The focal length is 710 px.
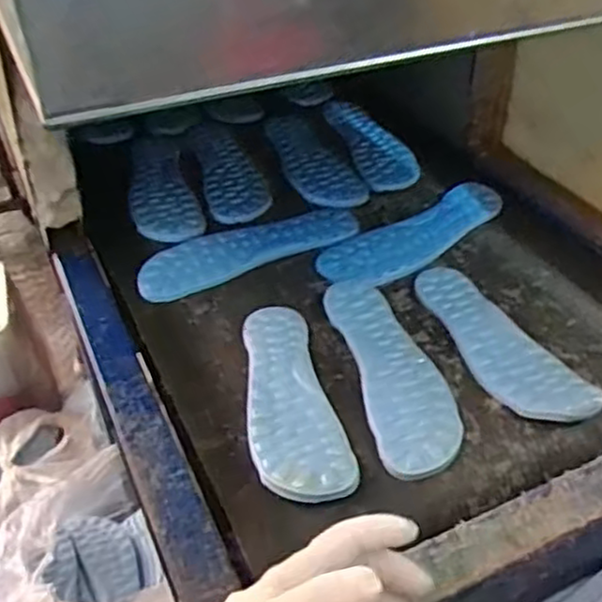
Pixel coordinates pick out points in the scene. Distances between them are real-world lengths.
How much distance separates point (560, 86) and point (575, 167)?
0.376m

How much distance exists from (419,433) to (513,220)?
0.354 metres

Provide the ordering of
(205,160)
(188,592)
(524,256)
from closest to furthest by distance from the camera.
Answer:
(188,592), (524,256), (205,160)

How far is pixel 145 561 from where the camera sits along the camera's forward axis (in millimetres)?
1043

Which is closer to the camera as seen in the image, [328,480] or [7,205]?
[328,480]

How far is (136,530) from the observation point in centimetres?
108.3

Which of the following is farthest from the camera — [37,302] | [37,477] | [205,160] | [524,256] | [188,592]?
[37,302]

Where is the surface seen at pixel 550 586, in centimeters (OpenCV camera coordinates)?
(20.5, 23.5, 58.0)

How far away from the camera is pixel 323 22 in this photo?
0.464m

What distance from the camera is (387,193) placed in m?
0.909

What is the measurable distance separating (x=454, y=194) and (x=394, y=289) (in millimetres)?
191

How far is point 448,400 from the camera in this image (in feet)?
2.064

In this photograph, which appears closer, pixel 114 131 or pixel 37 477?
pixel 114 131

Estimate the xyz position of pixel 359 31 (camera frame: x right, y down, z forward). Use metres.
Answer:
(0.039, -0.180, 0.477)

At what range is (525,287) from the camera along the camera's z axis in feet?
2.484

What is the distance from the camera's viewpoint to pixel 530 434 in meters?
0.607

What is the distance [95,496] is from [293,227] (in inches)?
21.43

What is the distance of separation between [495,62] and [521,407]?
1.603 feet

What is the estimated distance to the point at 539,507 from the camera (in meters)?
0.539

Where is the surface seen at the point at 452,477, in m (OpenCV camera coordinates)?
(0.123, 0.144, 0.577)

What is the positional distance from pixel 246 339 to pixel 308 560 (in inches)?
11.64

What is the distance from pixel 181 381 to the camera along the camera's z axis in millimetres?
664

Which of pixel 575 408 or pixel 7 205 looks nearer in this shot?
pixel 575 408
